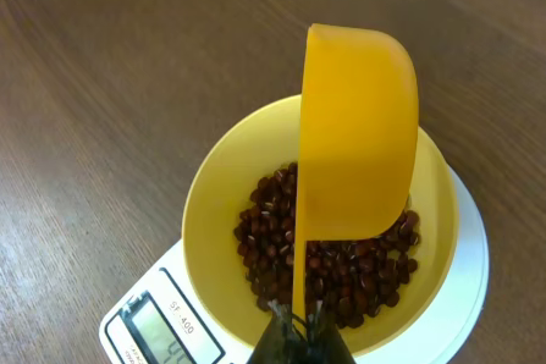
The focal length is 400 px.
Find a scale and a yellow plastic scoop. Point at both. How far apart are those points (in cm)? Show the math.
Scale: pixel (178, 359), depth ≈ 22.4 cm
Yellow plastic scoop: pixel (360, 95), depth ≈ 10.4 cm
Gap in the image plane ≈ 15.1 cm
Depth gap = 22.4 - 10.4 = 12.0 cm
Total distance = √(gap in the image plane² + depth gap²) = √(15.1² + 12.0²) = 19.3 cm
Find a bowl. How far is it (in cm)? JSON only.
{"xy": [257, 147], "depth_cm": 20.7}
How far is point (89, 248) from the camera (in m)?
0.288
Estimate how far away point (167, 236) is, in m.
0.277
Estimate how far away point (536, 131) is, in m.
0.249
